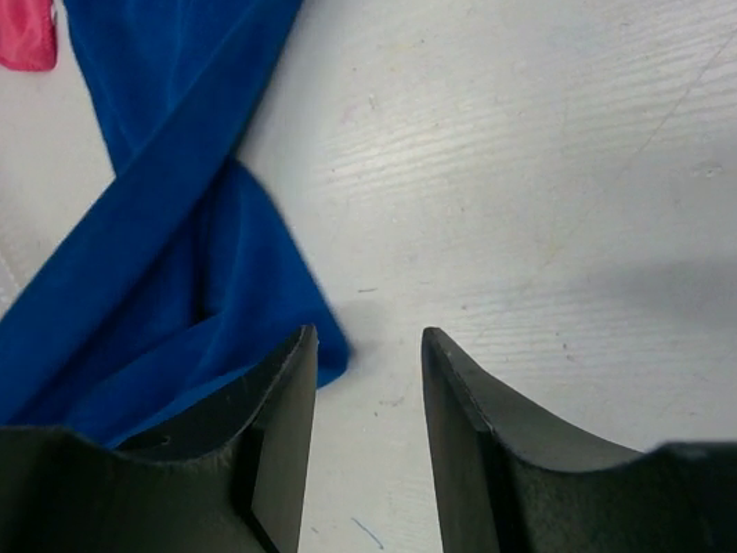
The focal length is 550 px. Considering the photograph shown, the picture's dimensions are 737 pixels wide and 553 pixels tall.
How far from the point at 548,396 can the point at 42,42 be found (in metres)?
0.395

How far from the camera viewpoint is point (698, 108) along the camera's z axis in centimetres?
16.8

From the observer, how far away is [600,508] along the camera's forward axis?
0.044 metres

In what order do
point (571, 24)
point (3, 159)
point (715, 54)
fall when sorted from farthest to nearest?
point (3, 159)
point (571, 24)
point (715, 54)

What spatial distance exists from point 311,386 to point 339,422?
0.168 metres

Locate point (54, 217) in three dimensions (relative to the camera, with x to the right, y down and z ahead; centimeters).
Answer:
(-25.4, -4.7, 43.8)

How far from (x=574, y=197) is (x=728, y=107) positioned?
2.11 inches

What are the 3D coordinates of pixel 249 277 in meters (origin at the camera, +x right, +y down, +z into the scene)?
(-0.062, 0.000, 0.286)

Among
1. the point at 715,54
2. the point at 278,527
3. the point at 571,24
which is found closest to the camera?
the point at 278,527

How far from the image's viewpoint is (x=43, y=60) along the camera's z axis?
0.379 meters

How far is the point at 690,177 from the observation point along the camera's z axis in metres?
0.174

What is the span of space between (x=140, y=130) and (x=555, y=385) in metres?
0.264

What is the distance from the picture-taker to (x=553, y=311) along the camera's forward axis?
21.2cm

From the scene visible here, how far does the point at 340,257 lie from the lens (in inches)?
10.60

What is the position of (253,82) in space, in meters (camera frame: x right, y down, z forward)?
(-0.055, -0.093, 0.260)

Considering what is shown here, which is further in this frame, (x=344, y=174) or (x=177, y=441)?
(x=344, y=174)

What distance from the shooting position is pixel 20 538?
0.107ft

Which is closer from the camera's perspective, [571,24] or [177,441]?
[177,441]

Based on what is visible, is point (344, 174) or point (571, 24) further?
point (344, 174)

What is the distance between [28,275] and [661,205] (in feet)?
1.692

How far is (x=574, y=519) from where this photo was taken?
48mm

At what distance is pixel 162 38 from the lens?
30.3 centimetres

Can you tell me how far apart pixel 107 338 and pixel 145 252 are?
6.4 cm
